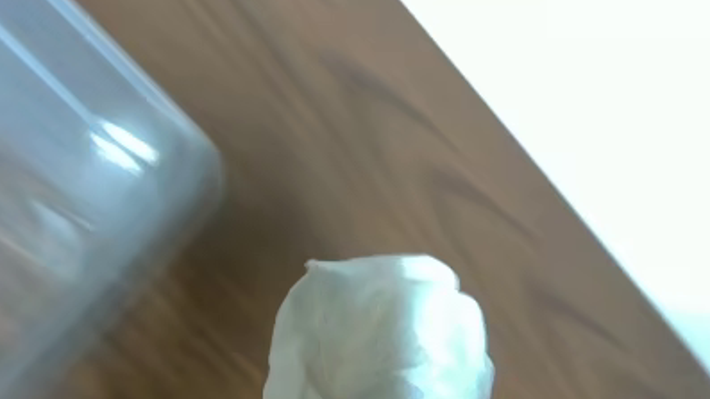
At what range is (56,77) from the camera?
0.265 meters

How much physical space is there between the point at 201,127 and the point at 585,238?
12.68 inches

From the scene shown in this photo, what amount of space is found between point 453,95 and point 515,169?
0.244 feet

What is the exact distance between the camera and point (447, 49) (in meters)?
0.443

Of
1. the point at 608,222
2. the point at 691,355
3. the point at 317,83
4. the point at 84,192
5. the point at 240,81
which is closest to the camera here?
the point at 84,192

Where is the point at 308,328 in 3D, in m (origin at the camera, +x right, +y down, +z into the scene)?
(-0.008, 0.021, 0.092)

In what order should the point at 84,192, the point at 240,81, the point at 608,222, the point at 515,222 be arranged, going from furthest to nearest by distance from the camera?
the point at 608,222 → the point at 515,222 → the point at 240,81 → the point at 84,192

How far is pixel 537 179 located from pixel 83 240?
1.113 ft

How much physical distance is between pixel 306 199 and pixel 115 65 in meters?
0.119

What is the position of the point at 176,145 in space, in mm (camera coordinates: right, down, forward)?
(-90, -27, 289)

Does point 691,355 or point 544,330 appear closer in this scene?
point 544,330

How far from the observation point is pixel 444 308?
0.324 feet

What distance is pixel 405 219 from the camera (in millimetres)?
364

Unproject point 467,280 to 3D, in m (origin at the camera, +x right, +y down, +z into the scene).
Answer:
(0.072, 0.053, 0.377)

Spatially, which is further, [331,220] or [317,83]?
[317,83]

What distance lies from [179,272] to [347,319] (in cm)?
19.2

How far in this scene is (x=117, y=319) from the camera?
0.793 ft

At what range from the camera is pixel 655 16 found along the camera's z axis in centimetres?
36.7

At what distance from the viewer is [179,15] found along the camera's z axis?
0.320 m

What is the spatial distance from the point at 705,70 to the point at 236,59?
0.283m

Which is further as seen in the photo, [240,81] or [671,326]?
[671,326]

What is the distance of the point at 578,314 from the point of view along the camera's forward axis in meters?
0.434

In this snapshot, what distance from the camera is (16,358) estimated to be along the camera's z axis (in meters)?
0.214
